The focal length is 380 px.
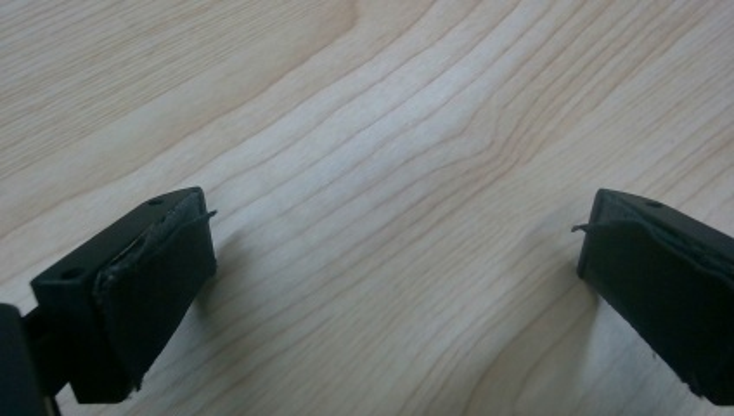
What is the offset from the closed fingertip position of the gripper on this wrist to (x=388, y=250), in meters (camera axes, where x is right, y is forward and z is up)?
(-0.005, -0.017, -0.004)

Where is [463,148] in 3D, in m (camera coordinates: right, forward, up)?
(0.028, 0.107, 0.017)

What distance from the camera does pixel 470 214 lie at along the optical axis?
10.0 centimetres

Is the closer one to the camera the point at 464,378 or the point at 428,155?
the point at 464,378

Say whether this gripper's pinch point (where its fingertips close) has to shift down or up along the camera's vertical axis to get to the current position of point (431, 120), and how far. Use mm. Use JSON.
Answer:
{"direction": "up", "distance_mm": 32}

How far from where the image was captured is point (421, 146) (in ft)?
0.352

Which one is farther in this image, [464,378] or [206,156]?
[206,156]

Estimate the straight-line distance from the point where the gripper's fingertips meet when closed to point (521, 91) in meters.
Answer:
0.057

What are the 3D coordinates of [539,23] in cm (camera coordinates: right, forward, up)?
(5.9, 12.7, 6.3)

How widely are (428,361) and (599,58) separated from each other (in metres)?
0.110

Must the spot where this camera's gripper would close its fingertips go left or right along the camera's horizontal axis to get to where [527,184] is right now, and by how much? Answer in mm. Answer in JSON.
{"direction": "right", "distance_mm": 34}

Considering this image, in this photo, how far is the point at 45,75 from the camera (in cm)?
11.5

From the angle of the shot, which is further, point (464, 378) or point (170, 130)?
point (170, 130)

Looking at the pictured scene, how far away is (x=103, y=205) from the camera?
0.099m

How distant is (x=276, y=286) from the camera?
9.2 cm

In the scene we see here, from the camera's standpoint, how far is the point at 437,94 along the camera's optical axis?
0.115m

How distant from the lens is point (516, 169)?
0.105 meters

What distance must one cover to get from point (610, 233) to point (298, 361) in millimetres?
72

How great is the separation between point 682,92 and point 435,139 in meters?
0.081

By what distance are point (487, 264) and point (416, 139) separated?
0.040 metres

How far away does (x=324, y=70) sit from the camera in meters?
0.118

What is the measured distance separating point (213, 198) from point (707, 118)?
14.7cm

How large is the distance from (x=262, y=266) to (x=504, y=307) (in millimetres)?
60

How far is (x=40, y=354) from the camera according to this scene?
5.2 cm

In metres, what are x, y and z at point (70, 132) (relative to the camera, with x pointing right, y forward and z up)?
(-0.085, 0.107, 0.022)
